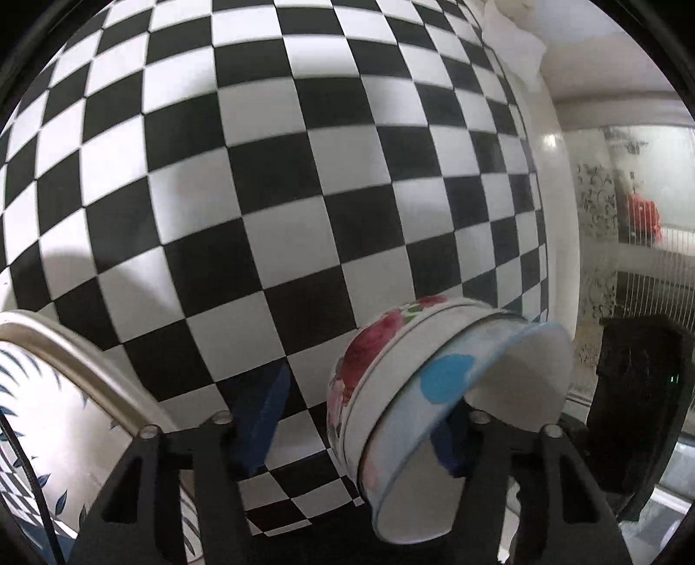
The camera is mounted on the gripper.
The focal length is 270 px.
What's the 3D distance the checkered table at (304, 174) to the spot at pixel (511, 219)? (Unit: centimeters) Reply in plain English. roughly 16.5 cm
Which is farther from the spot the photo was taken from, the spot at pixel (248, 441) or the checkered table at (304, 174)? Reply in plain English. That would be the checkered table at (304, 174).
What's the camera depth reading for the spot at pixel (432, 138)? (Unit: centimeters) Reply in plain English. I'd say 14.1 cm.
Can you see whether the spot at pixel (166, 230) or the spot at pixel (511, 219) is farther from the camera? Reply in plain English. The spot at pixel (511, 219) is further.
